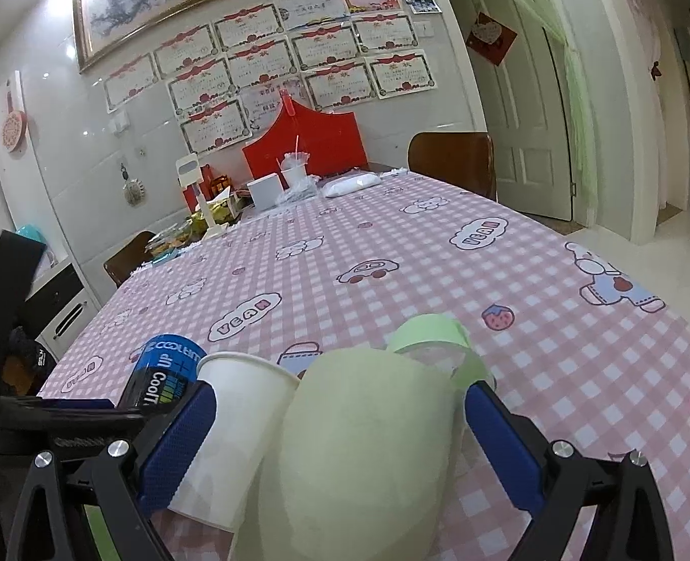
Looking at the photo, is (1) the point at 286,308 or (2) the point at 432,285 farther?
(1) the point at 286,308

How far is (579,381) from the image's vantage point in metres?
0.145

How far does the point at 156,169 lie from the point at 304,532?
1.403m

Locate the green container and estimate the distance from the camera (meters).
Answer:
(361,466), 0.083 meters

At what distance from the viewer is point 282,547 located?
0.230 feet

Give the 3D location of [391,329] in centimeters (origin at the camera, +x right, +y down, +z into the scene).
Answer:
(3.8, 4.0, 24.9)

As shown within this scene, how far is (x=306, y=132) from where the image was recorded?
969 millimetres

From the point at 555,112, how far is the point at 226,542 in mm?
2306

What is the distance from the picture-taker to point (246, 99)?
3.475 feet

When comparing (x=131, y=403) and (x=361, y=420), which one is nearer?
(x=361, y=420)

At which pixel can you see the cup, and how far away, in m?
(235, 431), 0.126 m

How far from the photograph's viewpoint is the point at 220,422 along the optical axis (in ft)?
0.419

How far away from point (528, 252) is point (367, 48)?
121.3 cm

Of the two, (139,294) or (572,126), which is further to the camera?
(572,126)

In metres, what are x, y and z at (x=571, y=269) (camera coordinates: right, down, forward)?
(0.214, -0.014, 0.238)

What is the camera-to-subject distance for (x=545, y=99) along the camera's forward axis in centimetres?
145.0

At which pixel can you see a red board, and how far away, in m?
[305, 138], 0.976 m

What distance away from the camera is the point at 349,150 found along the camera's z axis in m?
1.032

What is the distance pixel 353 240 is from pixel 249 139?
94.9 cm

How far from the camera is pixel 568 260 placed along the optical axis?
0.250 metres
